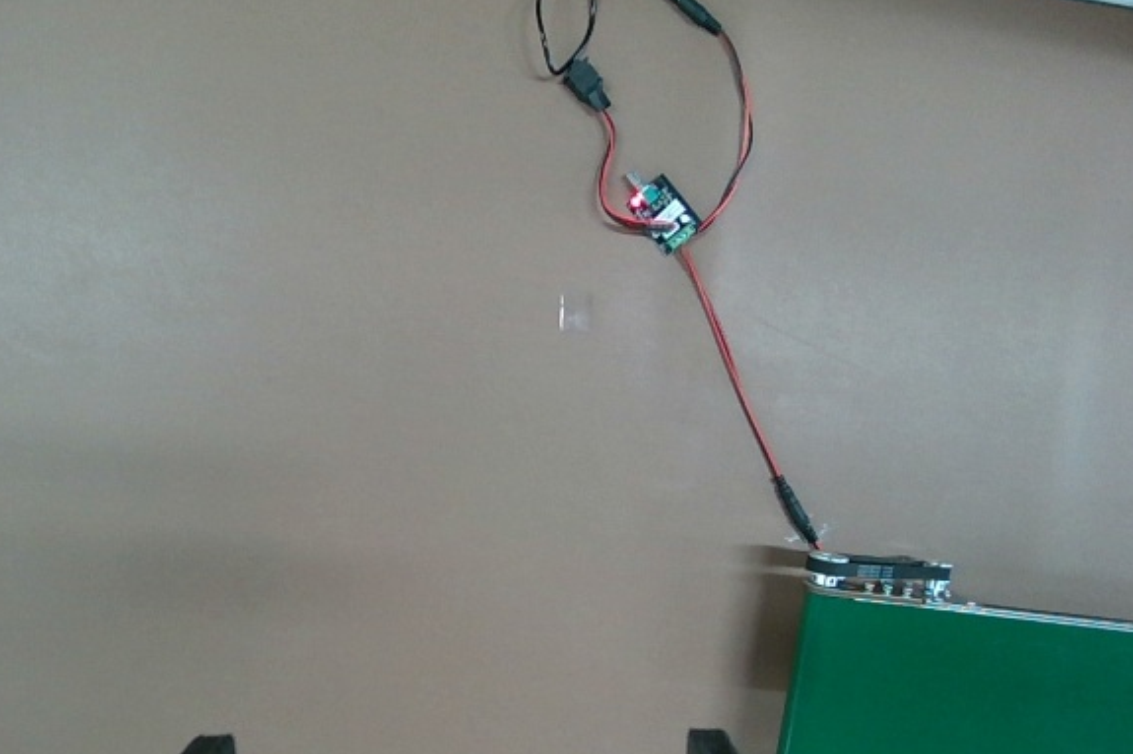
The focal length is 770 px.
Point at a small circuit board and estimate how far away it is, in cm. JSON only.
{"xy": [655, 201], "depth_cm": 56.0}
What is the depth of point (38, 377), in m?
0.561
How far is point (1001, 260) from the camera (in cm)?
58.3
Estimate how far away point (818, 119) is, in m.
0.565
